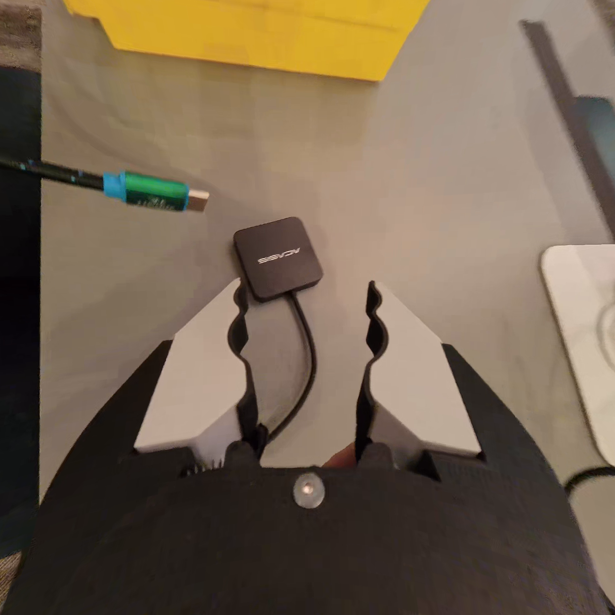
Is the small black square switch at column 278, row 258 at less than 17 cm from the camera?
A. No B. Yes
A
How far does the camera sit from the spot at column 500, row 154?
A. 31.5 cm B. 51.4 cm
A
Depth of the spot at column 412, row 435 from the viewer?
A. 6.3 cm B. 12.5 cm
A
